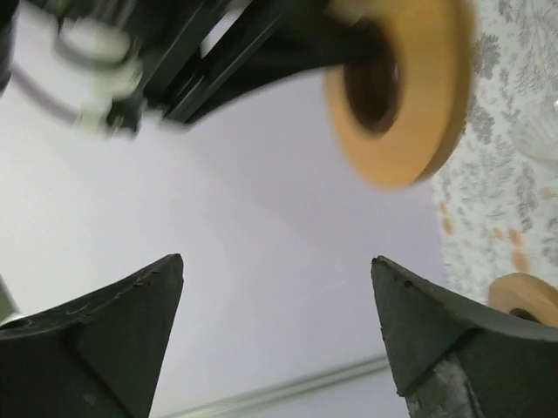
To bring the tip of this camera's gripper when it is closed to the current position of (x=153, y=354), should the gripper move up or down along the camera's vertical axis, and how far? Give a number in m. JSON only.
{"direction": "down", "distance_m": 0.028}

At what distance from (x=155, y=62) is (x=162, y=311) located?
0.359 ft

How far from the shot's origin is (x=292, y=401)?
78.2cm

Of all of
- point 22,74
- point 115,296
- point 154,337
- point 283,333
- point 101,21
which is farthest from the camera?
point 283,333

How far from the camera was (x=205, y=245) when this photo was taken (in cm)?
70.1

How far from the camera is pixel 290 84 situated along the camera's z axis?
2.093ft

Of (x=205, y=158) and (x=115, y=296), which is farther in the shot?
(x=205, y=158)

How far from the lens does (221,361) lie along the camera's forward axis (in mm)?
780

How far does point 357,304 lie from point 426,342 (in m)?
0.723

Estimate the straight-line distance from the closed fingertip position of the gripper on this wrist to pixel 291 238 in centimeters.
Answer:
57.1

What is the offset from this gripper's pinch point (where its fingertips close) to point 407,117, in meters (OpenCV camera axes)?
(0.059, -0.062, 0.001)

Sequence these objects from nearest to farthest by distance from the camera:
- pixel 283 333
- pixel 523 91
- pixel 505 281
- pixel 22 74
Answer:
pixel 505 281 → pixel 523 91 → pixel 22 74 → pixel 283 333

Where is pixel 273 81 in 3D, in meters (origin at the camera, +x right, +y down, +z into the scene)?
(-0.004, -0.072, 0.185)

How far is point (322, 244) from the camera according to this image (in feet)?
2.395

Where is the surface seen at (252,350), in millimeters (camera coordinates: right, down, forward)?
(-64, 319, 781)

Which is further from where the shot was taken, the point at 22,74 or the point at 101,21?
the point at 22,74

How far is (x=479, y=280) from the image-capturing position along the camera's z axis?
2.087ft

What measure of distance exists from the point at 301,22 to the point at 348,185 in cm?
57.8

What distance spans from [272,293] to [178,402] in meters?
0.358

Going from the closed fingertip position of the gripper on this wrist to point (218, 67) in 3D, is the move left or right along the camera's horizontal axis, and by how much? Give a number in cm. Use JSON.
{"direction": "left", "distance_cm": 2.6}

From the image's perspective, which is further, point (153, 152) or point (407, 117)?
point (153, 152)

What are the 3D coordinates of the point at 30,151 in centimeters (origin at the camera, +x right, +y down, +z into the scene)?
(-45.4, -11.0, 61.2)

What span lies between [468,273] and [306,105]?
1.505 feet

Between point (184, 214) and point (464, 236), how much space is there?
0.545 meters

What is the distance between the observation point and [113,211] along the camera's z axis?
66.0cm

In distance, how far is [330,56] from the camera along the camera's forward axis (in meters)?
0.172

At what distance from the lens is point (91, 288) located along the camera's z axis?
69.8cm
